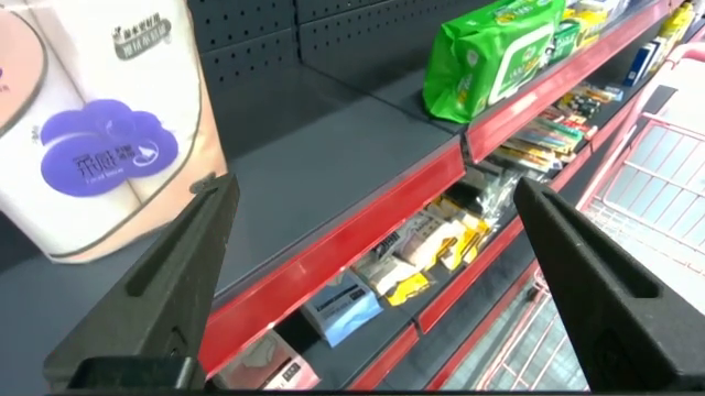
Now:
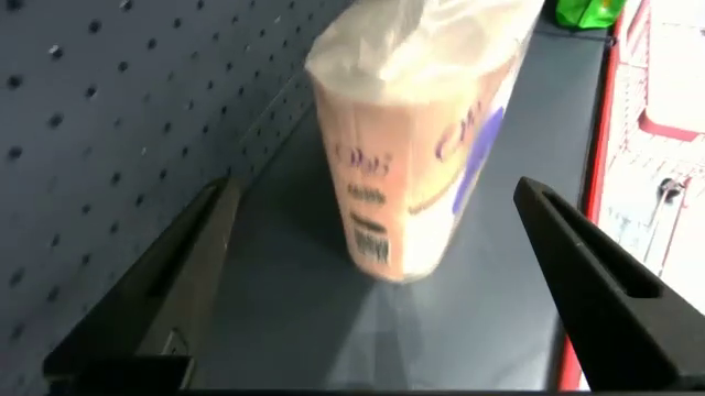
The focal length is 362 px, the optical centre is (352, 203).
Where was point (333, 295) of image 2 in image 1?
[19, 242]
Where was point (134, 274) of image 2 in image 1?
on the gripper
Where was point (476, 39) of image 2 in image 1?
out of view
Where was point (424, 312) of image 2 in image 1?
[54, 280]
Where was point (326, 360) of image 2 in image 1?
out of view
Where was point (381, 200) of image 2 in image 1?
out of view
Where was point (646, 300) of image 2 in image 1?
on the gripper
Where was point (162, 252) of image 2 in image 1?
on the gripper
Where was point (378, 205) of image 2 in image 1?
out of view
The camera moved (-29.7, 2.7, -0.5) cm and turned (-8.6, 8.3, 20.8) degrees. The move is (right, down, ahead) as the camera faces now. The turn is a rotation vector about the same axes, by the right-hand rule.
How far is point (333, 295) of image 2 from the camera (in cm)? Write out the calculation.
Match in image 1: (19, 242)
Lens distortion: small
Corrected for the turn = (19, 242) rotated by (8.6, -8.3, -20.8) degrees = (-46, 330)
Disparity in x = -46 - 333 = -379 px
Pixels from centre = -46 - 352 = -398 px
Depth = (focal length · move right - pixels from centre · move ahead) / disparity = (362 · (-29.7) - (-398) · (-0.5)) / (-379) = (-10751.4 - 199) / (-379) = -10950.4 / (-379) = 28.9 cm
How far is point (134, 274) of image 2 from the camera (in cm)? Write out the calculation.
Match in image 1: it moves with the camera, so can't triangulate
Depth ≈ 8.2 cm
